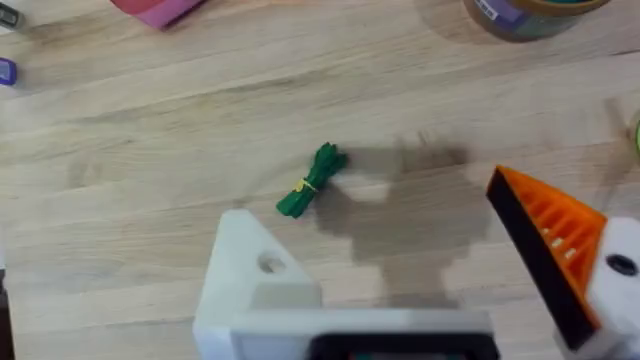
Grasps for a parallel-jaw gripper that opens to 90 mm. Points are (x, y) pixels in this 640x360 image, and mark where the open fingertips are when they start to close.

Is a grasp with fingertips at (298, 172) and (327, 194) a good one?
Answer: Yes

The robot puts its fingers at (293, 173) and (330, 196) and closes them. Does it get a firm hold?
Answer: Yes

